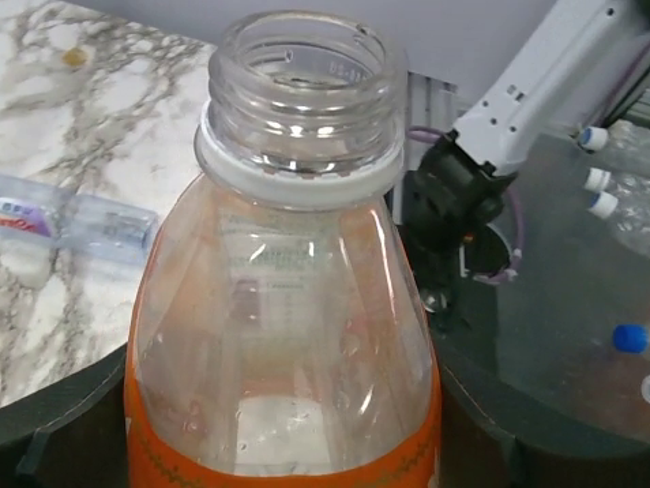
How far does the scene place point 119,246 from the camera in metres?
0.52

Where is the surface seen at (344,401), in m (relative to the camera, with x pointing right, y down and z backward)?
(0.003, 0.024, -0.082)

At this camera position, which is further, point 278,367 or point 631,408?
point 631,408

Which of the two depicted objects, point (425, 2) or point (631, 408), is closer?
point (631, 408)

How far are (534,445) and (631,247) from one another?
73.2 cm

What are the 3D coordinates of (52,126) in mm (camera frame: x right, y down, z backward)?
(-305, -132, -594)

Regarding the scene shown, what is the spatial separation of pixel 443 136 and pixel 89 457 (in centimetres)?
47.9

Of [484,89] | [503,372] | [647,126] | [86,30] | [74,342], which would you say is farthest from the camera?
[647,126]

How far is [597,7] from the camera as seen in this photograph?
39.2 cm

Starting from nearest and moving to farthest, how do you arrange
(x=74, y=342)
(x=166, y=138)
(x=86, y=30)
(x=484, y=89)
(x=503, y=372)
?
(x=74, y=342) < (x=503, y=372) < (x=166, y=138) < (x=86, y=30) < (x=484, y=89)

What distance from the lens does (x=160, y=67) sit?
69.5 cm

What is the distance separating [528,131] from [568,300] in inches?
9.86

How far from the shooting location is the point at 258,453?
3.12 inches

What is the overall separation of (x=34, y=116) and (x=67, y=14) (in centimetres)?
20.2

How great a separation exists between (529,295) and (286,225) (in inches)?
23.27

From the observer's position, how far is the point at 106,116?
2.043ft

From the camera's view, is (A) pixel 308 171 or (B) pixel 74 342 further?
(B) pixel 74 342

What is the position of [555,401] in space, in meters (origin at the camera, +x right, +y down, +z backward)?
(0.234, 0.160, -0.538)

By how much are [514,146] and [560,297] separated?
237 mm

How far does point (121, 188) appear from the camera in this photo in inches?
22.32

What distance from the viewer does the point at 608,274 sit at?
0.66 m

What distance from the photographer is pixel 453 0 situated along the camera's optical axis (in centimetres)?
71.8

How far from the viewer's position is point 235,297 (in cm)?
8.2
